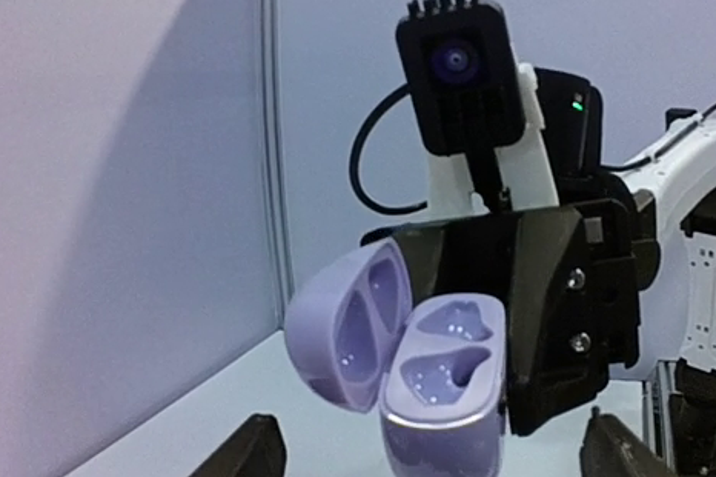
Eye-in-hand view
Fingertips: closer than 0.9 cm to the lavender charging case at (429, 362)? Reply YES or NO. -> NO.
